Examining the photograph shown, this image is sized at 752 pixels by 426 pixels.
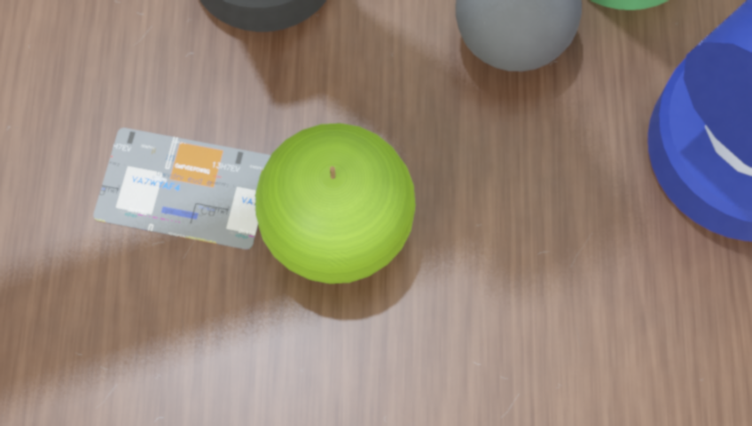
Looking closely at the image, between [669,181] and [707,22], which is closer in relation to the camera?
[669,181]

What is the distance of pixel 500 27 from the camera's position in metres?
0.59

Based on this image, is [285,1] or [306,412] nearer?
[306,412]

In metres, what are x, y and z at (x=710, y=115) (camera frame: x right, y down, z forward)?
(0.156, -0.045, 0.543)

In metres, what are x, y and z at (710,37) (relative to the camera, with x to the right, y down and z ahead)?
(0.146, -0.076, 0.505)

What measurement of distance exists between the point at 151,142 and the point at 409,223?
0.16 meters

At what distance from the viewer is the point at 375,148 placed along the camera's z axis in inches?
21.89

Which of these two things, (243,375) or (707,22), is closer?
(243,375)

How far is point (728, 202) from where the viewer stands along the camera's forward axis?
580 millimetres

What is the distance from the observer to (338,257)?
0.55 metres

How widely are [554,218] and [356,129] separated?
0.404ft

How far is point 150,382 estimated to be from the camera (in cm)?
58.4

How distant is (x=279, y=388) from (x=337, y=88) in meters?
0.17

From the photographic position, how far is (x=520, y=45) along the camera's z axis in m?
0.59

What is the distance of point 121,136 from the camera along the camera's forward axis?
628mm

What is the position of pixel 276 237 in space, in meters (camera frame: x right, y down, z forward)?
(-0.048, 0.012, 0.554)

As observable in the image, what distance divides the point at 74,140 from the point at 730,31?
34.2 centimetres

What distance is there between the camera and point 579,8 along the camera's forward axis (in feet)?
1.98

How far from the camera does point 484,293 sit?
0.60 metres

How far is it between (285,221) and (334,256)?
2.8cm

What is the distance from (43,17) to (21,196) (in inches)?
4.22
